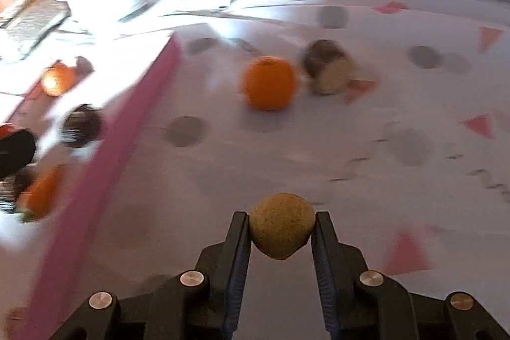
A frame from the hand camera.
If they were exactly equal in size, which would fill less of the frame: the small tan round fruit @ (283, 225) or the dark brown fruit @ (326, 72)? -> the dark brown fruit
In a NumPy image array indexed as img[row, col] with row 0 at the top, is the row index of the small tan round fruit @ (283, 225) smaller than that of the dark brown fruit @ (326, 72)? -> no
